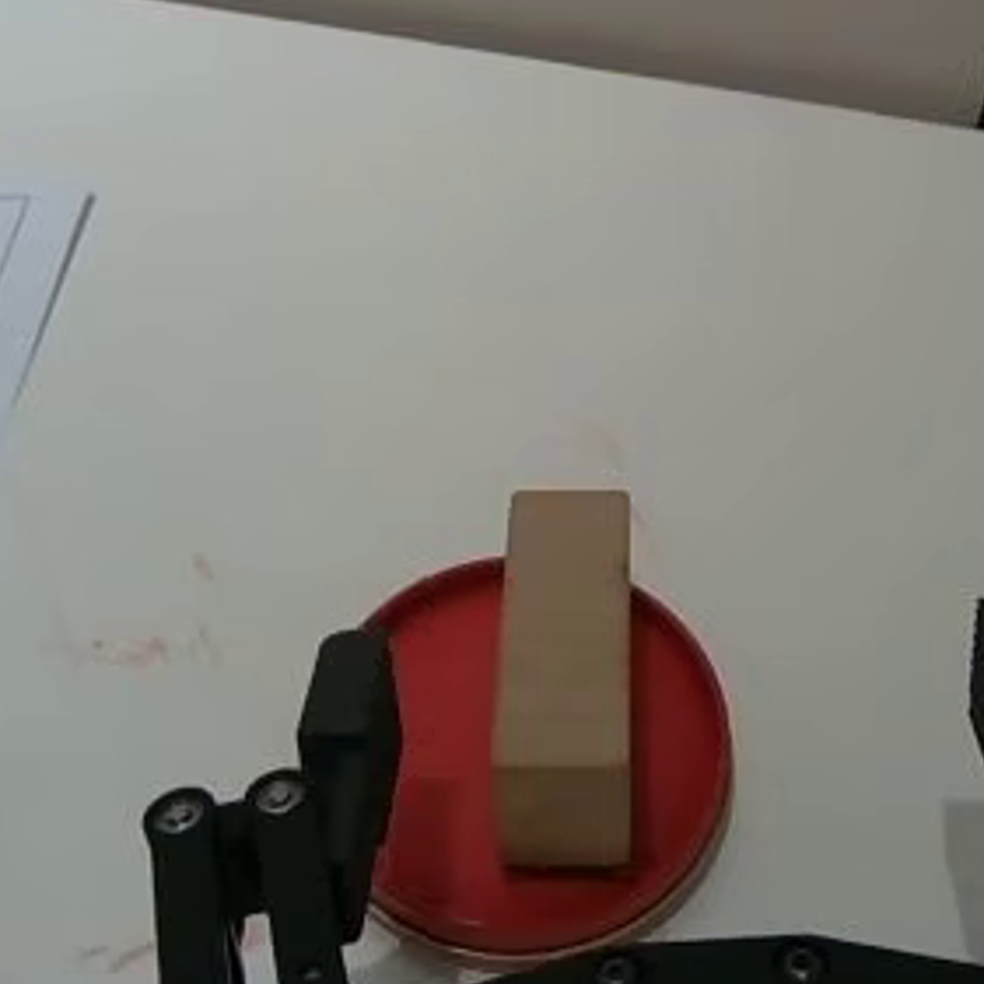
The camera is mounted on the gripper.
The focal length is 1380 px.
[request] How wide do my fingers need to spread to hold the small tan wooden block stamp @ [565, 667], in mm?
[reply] 18 mm
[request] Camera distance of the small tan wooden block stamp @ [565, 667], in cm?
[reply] 18.7 cm.
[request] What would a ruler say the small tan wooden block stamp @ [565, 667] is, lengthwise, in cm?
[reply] Somewhere around 5.2 cm.
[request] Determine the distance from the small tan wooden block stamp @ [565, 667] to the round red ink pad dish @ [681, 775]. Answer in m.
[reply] roughly 0.032 m
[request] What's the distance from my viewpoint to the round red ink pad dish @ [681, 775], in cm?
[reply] Looks like 20.4 cm.
